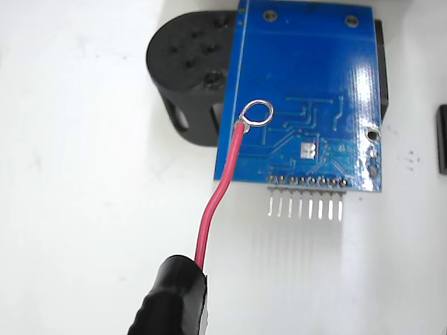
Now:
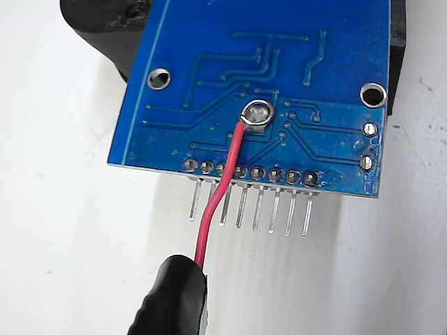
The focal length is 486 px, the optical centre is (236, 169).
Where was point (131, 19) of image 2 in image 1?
[211, 84]
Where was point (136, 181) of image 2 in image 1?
[192, 205]
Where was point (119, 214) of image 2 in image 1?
[179, 229]
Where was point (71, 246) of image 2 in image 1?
[139, 256]
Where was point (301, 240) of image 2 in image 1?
[317, 237]
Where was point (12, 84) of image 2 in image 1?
[67, 130]
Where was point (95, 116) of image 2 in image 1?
[151, 158]
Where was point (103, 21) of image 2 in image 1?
[189, 85]
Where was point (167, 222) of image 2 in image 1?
[219, 232]
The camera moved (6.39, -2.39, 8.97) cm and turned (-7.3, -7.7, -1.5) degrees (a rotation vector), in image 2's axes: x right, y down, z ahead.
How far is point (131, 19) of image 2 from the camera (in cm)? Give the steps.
Match in image 1: (211, 84)
Lens distortion: too large to triangulate
Estimated depth ≈ 17.4 cm
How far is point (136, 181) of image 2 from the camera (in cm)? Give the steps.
Match in image 1: (192, 205)
Lens distortion: small
Without the rotation = (192, 205) rotated by (7.3, 7.7, 1.5) degrees = (257, 143)
Shift in x = 257 − 136 = 121 px
Pixels from centre = 257 − 236 = 21 px
Depth = (focal length × move right − pixels from centre × move ahead) ÷ shift = (486 × 6.39 − 21 × 8.97) ÷ 121 = (3105.54 − 188.37) ÷ 121 = 2917.17 ÷ 121 = 24.1 cm
